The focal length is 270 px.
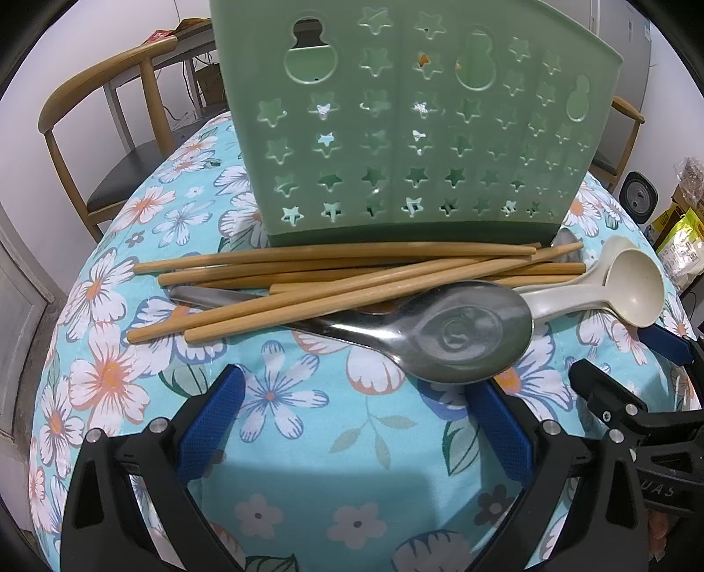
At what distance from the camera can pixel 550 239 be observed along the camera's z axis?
0.453 ft

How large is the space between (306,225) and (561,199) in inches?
5.56

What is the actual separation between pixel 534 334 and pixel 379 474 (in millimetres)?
93

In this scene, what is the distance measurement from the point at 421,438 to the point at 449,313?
0.051m

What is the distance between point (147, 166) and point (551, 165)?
0.743 m

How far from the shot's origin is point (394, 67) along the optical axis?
0.065 meters

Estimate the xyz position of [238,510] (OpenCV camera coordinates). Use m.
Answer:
(-0.043, 0.080, 0.072)

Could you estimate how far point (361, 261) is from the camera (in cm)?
12.7

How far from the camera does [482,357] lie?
93mm

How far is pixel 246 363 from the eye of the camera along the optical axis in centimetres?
11.1

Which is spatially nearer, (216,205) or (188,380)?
(188,380)

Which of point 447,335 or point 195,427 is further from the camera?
point 447,335

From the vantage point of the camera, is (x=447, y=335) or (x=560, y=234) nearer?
(x=447, y=335)

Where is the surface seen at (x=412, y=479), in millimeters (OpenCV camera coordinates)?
(21, 65, 80)

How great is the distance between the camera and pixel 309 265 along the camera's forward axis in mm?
127

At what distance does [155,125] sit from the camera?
318 millimetres

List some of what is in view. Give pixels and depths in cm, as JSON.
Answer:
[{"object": "tablecloth", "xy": [352, 445], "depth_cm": 9.0}, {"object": "green holder", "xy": [413, 128], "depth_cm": 8.4}, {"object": "steel spoon", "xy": [457, 334], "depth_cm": 10.1}]

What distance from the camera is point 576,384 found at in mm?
89
